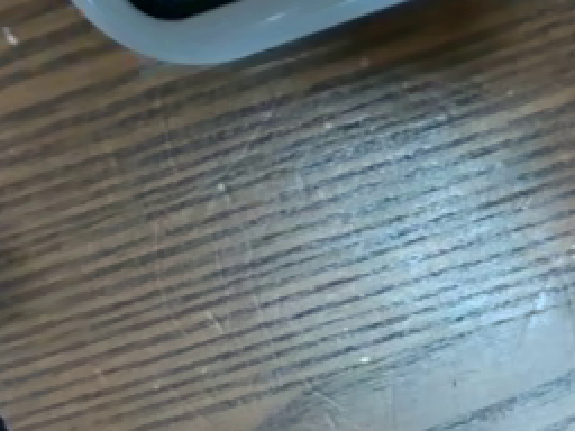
### How much further from the lens than the spot at pixel (286, 10) is the spot at pixel (57, 380)?
A. 49 millimetres
B. 31 millimetres
A

### How much further from the lens than the spot at pixel (147, 239) is the spot at pixel (162, 427)?
21 millimetres

### Next, the distance between the spot at pixel (57, 380) and the spot at pixel (304, 133).
A. 36 millimetres
B. 59 millimetres
B

